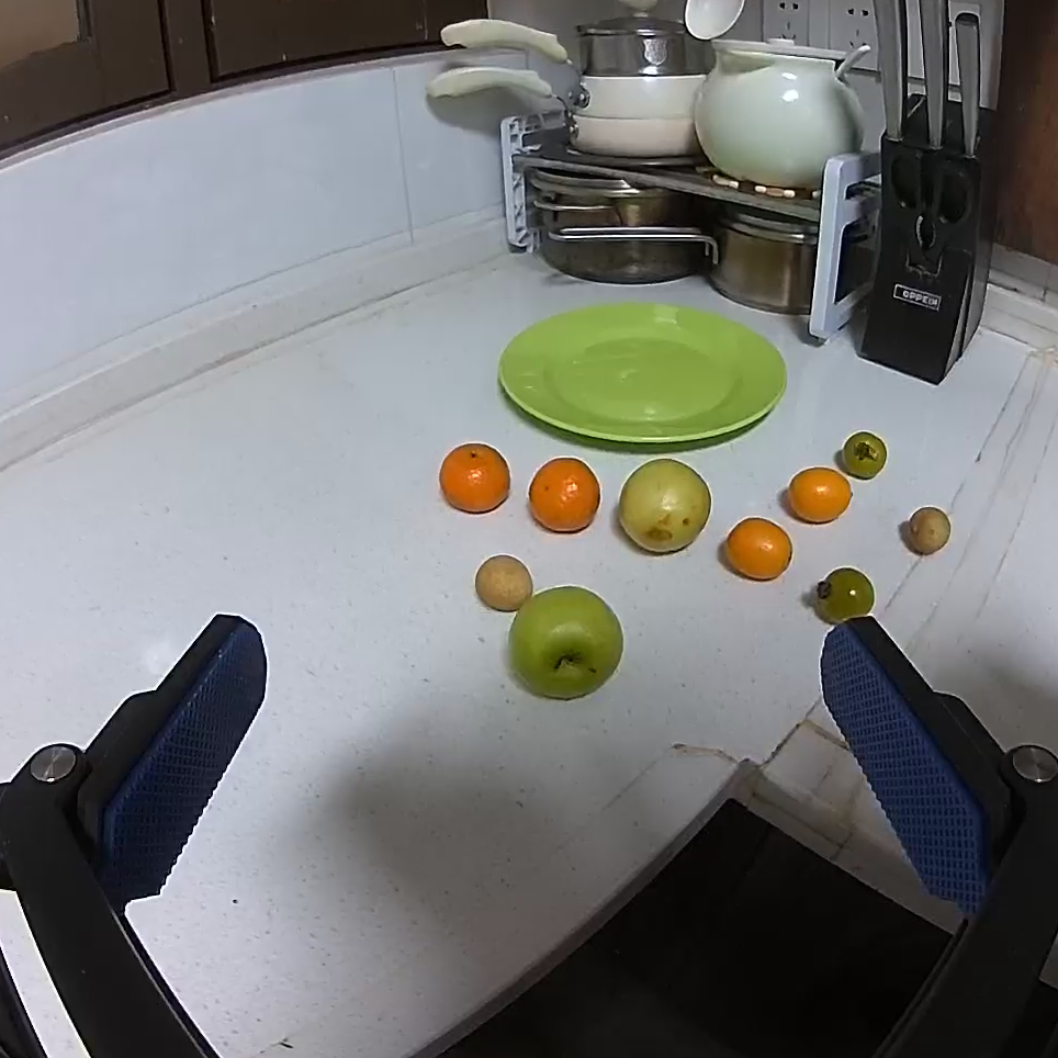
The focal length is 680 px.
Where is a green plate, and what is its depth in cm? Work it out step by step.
Pixel: (639, 374)
Edges: (499, 373), (786, 373)
Apparent span = 786 − 499 = 287 px
Actual span ≈ 22.0 cm
Depth = focal length × actual span / apparent span = 680 × 22.0 / 287 = 52.1 cm
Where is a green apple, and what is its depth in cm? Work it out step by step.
Pixel: (565, 637)
Edges: (509, 643), (622, 643)
Apparent span = 622 − 509 = 113 px
Actual span ≈ 4.8 cm
Depth = focal length × actual span / apparent span = 680 × 4.8 / 113 = 28.9 cm
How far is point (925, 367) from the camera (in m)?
0.51
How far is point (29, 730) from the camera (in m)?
0.26
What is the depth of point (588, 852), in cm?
22.6
